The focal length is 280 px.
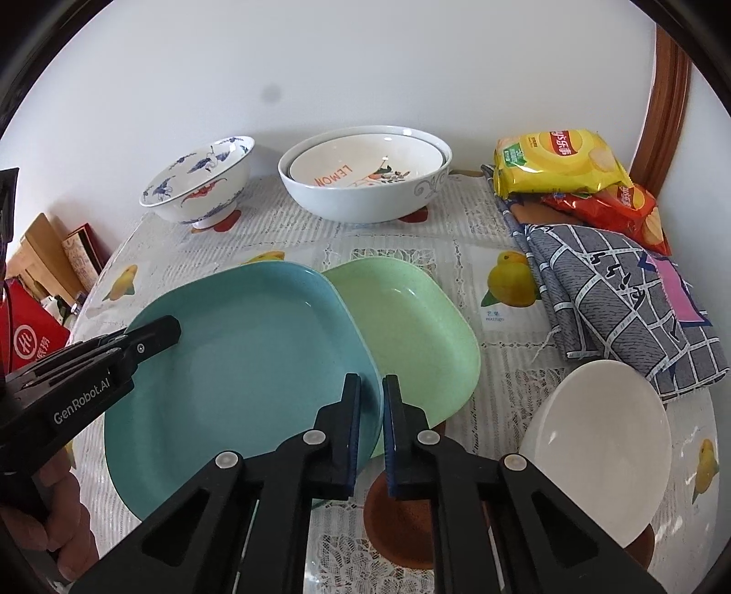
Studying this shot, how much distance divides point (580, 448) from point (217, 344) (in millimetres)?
266

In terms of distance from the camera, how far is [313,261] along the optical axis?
26.2 cm

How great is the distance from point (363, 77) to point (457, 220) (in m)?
0.247

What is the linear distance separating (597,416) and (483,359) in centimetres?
10.4

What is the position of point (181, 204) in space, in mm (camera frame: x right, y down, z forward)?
(-219, -125, 254)

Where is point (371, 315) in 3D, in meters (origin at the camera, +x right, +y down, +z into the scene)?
(0.000, 0.003, 0.229)

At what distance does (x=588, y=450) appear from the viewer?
5.79 inches

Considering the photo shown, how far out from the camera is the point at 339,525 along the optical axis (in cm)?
14.0

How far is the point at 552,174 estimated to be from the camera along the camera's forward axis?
25.0cm

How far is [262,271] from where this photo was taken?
16.5 cm

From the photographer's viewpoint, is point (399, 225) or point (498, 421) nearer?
point (498, 421)

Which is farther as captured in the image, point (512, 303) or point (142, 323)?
point (512, 303)

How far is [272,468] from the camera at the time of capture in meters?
0.063

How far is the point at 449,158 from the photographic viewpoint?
0.847 ft

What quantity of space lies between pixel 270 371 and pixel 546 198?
0.369 m

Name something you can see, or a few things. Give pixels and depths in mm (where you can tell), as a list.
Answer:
- small white dish [599, 448]
- table [411, 256]
- big white bowl [366, 201]: 240 mm
- green plate [411, 320]: 225 mm
- lemon bowl [361, 169]: 351 mm
- blue plate [238, 366]: 152 mm

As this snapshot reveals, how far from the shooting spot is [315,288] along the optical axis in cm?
15.9

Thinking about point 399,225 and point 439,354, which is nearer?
point 439,354
